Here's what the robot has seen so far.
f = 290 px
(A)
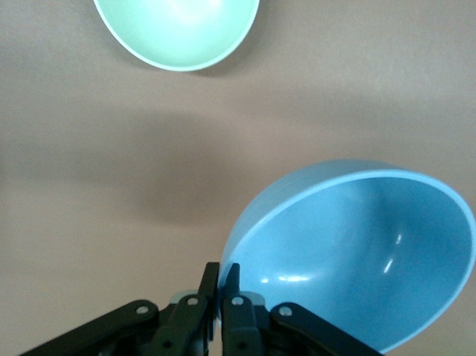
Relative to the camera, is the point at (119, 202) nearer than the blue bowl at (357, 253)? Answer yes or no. no
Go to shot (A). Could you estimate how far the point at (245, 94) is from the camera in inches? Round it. That's 12 in.
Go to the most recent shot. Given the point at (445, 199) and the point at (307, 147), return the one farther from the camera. That's the point at (307, 147).
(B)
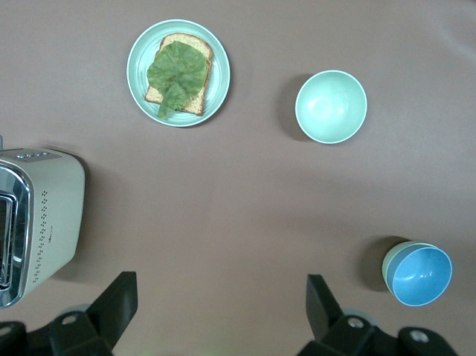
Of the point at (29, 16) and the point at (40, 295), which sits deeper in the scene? The point at (40, 295), it's more distant.
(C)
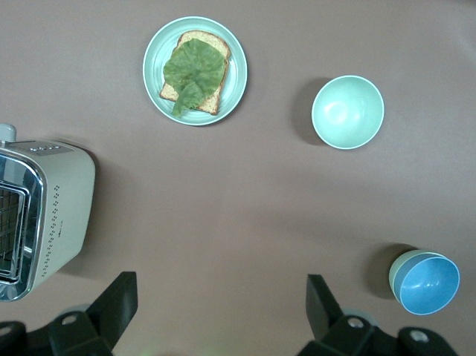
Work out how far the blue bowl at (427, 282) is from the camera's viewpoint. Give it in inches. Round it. Its depth is about 25 in.
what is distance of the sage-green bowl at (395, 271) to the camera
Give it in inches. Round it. The camera is 24 in from the sage-green bowl at (395, 271).
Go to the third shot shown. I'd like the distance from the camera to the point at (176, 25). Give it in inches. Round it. It's about 21 in away.
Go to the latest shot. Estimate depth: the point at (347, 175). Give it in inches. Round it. The depth is 24 in.
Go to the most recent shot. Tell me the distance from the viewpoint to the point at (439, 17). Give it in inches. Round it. The point at (439, 17) sits about 22 in away.
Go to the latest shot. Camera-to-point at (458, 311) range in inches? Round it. 26 in, roughly.
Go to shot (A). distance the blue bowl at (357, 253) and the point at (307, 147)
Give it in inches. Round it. It's about 7 in.
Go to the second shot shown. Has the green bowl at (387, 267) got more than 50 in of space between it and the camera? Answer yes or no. no
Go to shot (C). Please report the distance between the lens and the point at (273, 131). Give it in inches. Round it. 23 in.
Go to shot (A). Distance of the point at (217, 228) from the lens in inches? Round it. 15 in, roughly.
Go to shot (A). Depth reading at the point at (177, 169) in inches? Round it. It's about 13 in away.
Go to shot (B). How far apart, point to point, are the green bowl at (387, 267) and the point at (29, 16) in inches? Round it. They're about 34 in apart.
